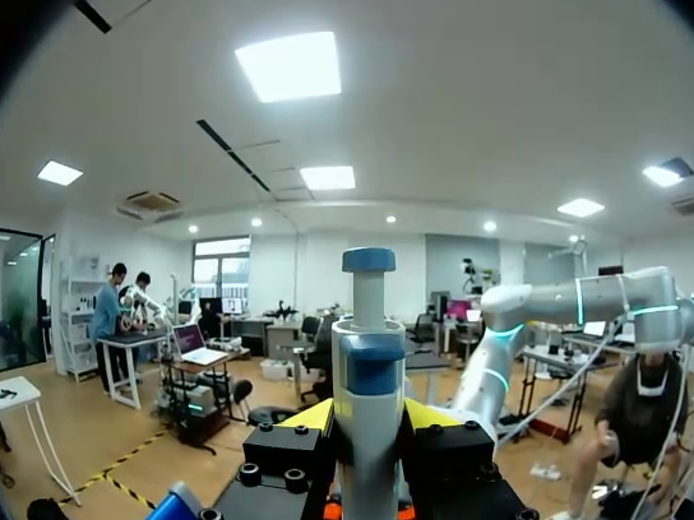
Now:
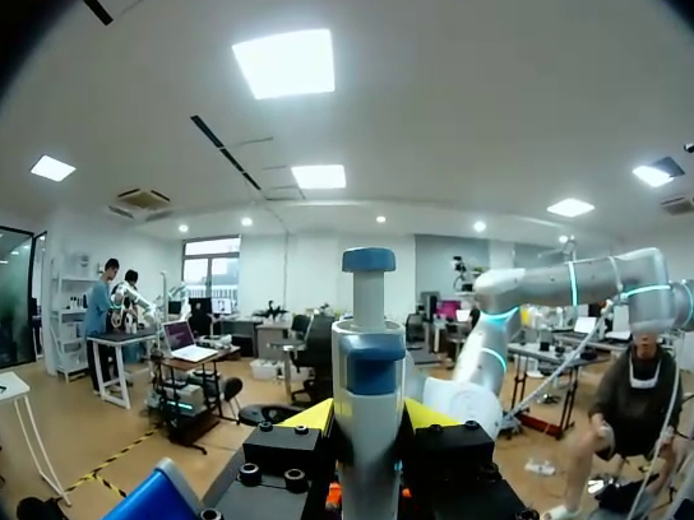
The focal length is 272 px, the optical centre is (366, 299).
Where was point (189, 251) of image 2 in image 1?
[199, 251]
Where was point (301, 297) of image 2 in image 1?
[312, 297]
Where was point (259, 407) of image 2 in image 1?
[269, 409]
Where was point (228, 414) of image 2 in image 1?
[238, 415]
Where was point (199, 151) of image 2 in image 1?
[207, 154]
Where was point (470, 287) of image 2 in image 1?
[479, 290]
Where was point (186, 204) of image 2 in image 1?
[196, 205]
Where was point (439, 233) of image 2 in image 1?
[450, 233]
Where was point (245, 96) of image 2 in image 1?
[250, 99]
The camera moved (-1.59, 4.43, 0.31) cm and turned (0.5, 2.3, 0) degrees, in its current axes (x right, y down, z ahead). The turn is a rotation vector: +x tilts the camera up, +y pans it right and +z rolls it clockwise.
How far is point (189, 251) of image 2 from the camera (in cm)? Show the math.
Match in image 1: (199, 251)
Lens distortion: too large to triangulate
Depth ≈ 512.5 cm
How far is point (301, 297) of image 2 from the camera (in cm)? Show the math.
Match in image 1: (312, 297)
Lens distortion: small
With the camera's turn undone = (312, 297) rotated by (-0.5, -2.3, 0) degrees = (301, 299)
Shift in y = 299 - 297 = 2 px, too small to triangulate
Depth ≈ 518.8 cm
